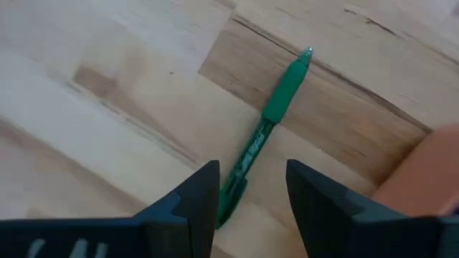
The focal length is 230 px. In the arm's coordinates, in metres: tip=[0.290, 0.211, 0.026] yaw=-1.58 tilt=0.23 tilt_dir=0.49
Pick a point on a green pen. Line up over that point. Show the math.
Green pen: pixel (269, 129)
Where the gripper would land: (257, 152)
Offset right in the picture: about 0.007 m
Offset up in the picture: about 0.013 m
Picture right, in the arm's axes = (cos(yaw), sin(yaw)) = (cos(-1.58), sin(-1.58)) = (-0.009, -1.000)
Picture up, in the arm's axes = (-sin(yaw), cos(yaw)) = (1.000, -0.009)
Move = offset right * picture right + offset up * picture up = 0.007 * (-0.009, -1.000) + 0.013 * (1.000, -0.009) = (0.013, -0.007) m
Target = tip + move = (0.290, 0.211) + (0.013, -0.007) = (0.303, 0.204) m
Distance to move = sqrt(0.013^2 + (-0.007)^2) = 0.015 m
Already lined up (within 0.02 m)? 0.015 < 0.02, so yes
